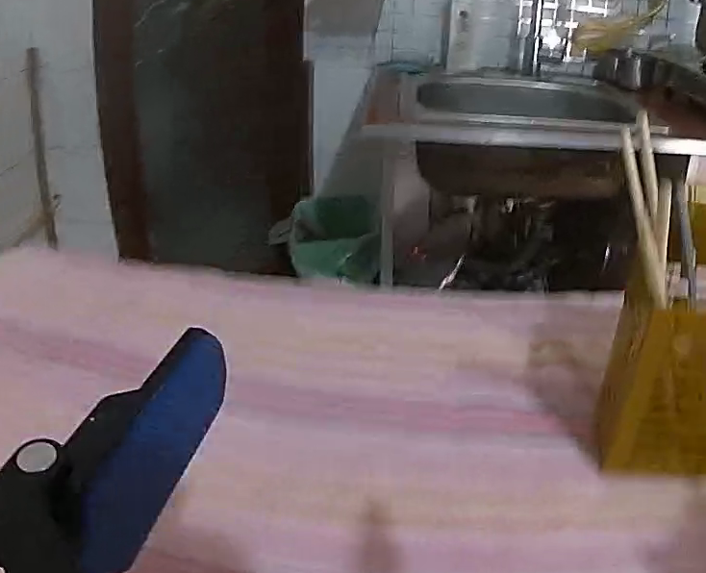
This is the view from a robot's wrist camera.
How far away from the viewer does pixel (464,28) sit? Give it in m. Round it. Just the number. 1.3
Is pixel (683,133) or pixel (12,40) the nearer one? pixel (683,133)
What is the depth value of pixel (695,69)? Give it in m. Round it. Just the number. 1.1
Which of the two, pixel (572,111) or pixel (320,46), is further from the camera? pixel (320,46)
